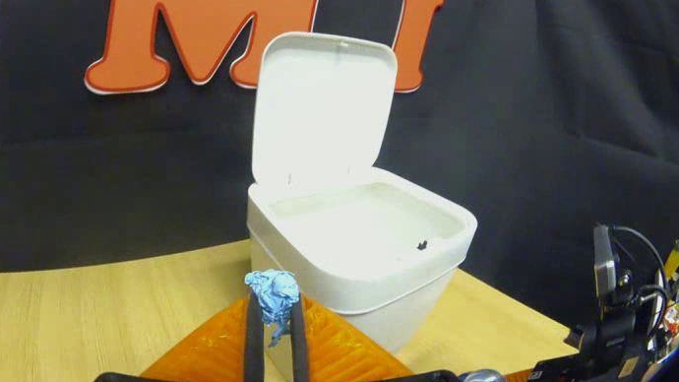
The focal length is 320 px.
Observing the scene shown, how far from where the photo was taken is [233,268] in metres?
0.359

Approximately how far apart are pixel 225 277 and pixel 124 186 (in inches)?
6.63

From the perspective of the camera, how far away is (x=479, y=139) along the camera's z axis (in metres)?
0.491

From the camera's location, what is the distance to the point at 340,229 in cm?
25.5

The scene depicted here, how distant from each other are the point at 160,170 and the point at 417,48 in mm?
347

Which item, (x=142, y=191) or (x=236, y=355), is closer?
(x=236, y=355)

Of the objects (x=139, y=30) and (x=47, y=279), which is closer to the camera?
(x=139, y=30)

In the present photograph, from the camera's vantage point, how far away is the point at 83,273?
0.268 meters

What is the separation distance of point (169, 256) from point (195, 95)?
23.4 centimetres

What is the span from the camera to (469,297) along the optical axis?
36.5cm

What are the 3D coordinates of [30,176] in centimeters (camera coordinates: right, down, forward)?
(-27.0, -0.6, 18.0)

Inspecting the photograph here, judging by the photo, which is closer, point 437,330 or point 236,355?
point 236,355

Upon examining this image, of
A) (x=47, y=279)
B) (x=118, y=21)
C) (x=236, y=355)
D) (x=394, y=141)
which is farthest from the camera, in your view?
(x=394, y=141)

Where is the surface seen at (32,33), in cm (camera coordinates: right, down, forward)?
(-21.5, -12.7, 11.6)

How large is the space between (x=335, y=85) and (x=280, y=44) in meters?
0.051

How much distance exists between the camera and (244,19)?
0.704 feet

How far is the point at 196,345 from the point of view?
9.2 cm

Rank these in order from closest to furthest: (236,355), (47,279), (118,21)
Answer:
(236,355), (118,21), (47,279)

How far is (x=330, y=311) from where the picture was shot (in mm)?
129

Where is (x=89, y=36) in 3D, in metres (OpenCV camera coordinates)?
(-0.178, -0.127, 0.148)

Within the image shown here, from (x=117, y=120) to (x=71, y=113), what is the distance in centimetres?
4.2

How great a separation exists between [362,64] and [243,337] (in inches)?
7.79

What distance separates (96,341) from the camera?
7.99 inches
